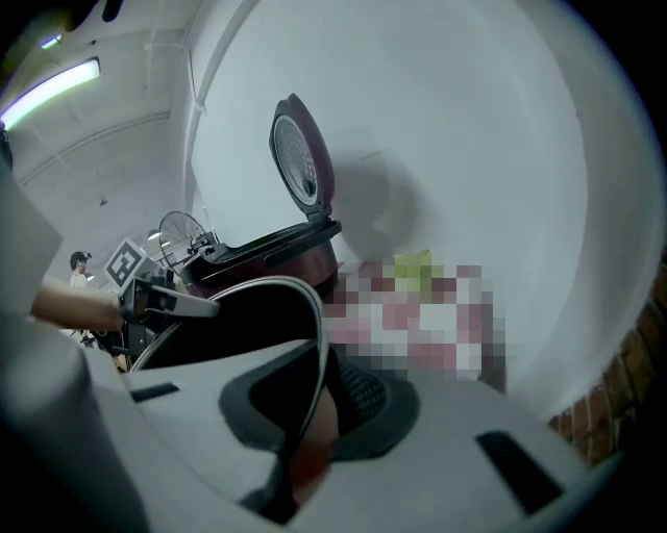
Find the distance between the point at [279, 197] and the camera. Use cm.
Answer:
It's roughly 64.1 centimetres from the lens.
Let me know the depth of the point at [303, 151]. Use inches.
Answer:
11.6 inches.
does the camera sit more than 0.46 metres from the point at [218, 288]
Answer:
No
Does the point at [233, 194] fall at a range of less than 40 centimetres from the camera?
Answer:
No
